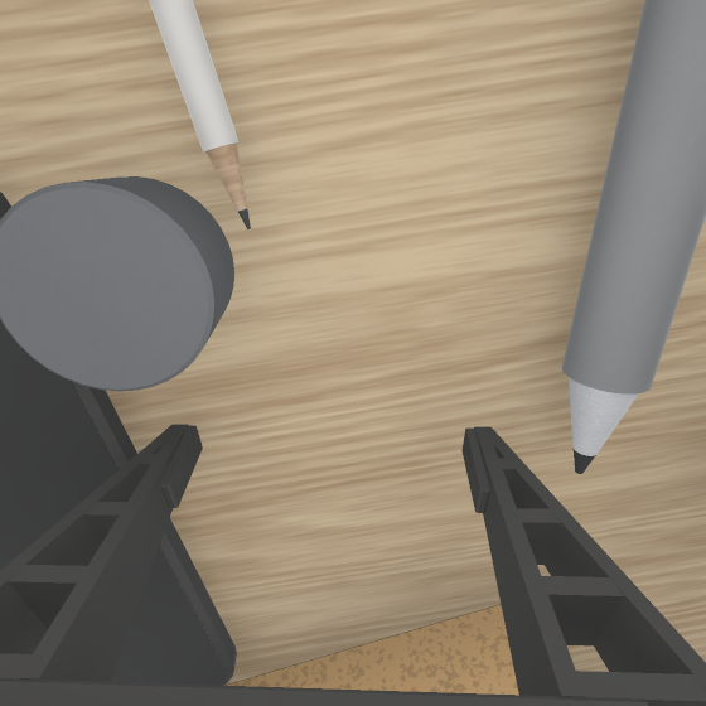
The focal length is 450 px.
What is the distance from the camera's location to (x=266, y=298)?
10.2 centimetres

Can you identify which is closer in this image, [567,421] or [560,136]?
[560,136]

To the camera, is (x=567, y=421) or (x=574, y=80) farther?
(x=567, y=421)

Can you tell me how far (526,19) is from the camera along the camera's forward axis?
0.280 ft

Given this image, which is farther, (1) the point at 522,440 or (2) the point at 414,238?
(1) the point at 522,440

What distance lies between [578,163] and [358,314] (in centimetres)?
5.7

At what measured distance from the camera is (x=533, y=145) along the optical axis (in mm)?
94

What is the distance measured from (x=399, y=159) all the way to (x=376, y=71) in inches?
0.64

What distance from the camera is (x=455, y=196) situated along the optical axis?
0.097 metres

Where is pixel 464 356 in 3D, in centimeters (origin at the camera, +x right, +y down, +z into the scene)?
(2.8, 0.1, 11.2)

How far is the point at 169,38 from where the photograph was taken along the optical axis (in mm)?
77

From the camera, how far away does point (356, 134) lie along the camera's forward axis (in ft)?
0.298

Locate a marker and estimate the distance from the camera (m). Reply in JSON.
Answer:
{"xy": [641, 225], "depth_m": 0.086}

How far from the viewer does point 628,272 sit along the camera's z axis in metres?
0.089

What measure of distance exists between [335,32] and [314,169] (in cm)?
2.4

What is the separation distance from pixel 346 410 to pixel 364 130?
0.211 feet

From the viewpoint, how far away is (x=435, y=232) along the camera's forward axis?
0.327 feet

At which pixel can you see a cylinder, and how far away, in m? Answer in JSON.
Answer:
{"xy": [112, 280], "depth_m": 0.075}

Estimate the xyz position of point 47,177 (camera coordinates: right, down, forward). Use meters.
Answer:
(-0.060, -0.035, 0.089)
